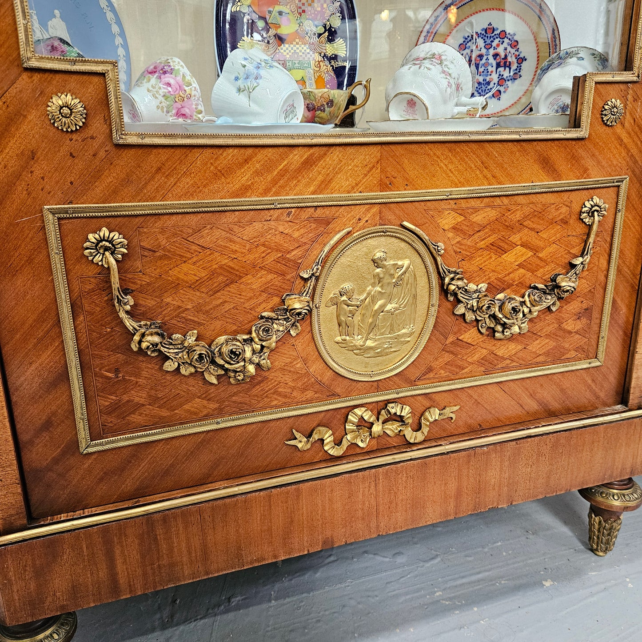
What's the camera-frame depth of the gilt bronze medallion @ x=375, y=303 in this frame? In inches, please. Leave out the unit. 31.5
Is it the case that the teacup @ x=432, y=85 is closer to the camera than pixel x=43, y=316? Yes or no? no
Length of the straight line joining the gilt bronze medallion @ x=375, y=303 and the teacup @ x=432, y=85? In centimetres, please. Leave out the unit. 25.6
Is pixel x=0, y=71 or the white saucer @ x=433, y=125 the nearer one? pixel x=0, y=71
